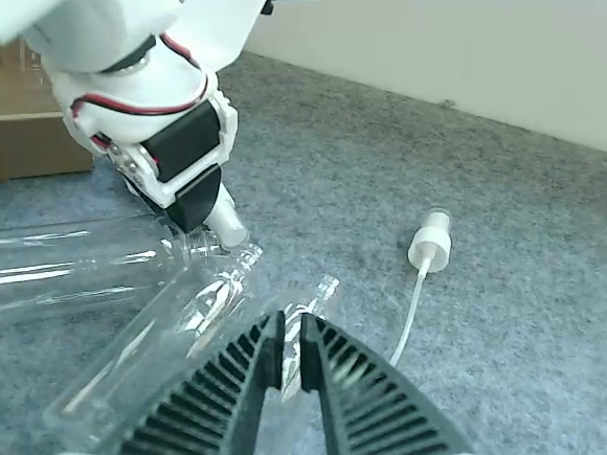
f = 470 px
What's the depth to the spot at pixel (503,223), in m? Just the number. -> 0.316
Measure the straight-line distance from the spot at pixel (315,326) to the spot at pixel (425,392). Use m. Just the number. -> 0.122
Where along the depth axis is the spot at pixel (164,311), counting from the camera, in m? Just the number. -> 0.228
Next, the distance between the spot at pixel (383,191) and the spot at pixel (164,311). Use m. Just the number. -> 0.167
Is the camera closer to the spot at pixel (425,392) than to the spot at pixel (404,247)? Write 1 for yes and 0 for no. -> 1
What is the depth value of the spot at pixel (162,309), in m? Just the number. -> 0.228
